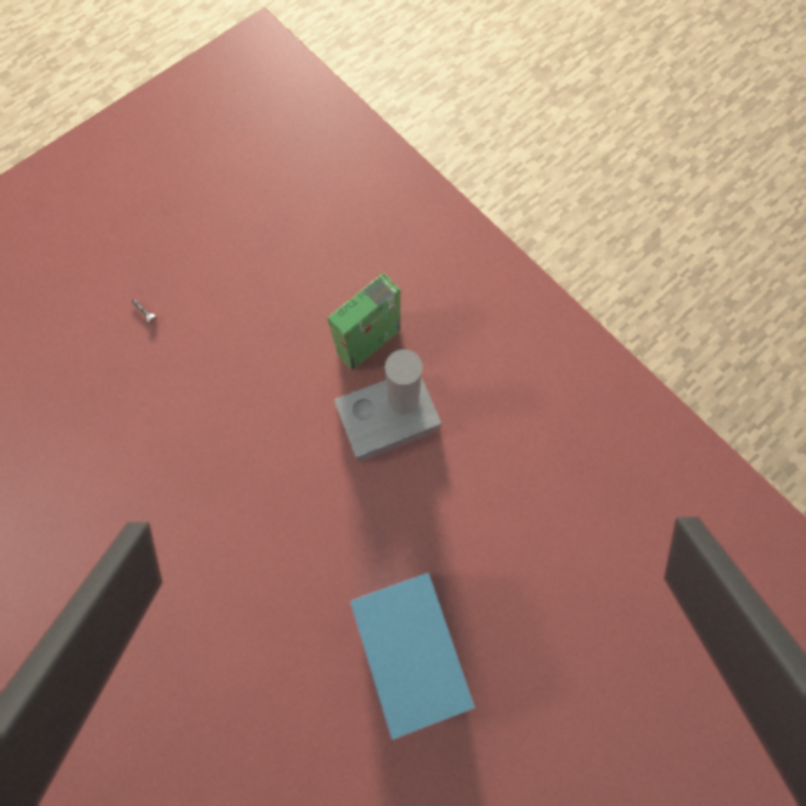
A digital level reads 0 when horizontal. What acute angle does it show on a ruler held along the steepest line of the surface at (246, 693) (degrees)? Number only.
0
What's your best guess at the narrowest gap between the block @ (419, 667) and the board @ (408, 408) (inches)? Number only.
3
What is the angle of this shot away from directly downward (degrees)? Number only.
17
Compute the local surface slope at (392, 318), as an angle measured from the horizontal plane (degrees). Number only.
90
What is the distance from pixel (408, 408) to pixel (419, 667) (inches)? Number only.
6
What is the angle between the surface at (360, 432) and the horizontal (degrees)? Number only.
0
